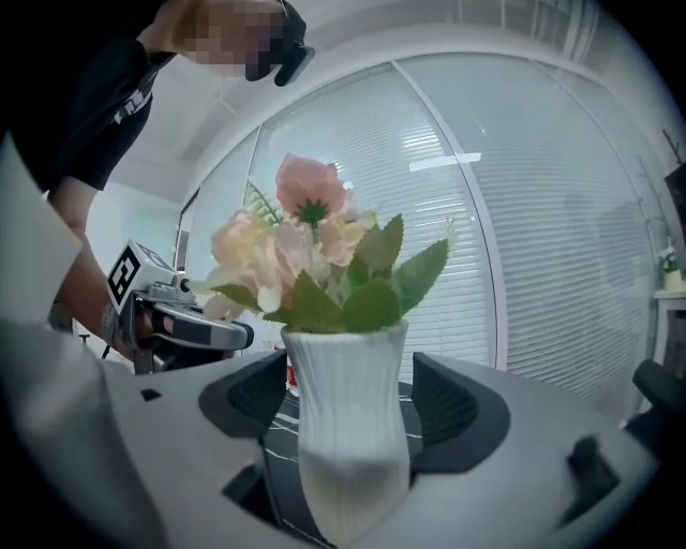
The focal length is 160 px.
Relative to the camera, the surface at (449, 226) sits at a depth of 435 mm.
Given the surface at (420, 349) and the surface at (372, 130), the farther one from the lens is the surface at (372, 130).
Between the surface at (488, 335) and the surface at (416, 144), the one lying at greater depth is the surface at (416, 144).
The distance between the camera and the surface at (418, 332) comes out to 455 mm.
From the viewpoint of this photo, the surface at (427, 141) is 471 mm away.
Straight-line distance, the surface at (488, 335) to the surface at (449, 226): 344 mm.
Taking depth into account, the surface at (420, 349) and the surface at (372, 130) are 889 mm apart.
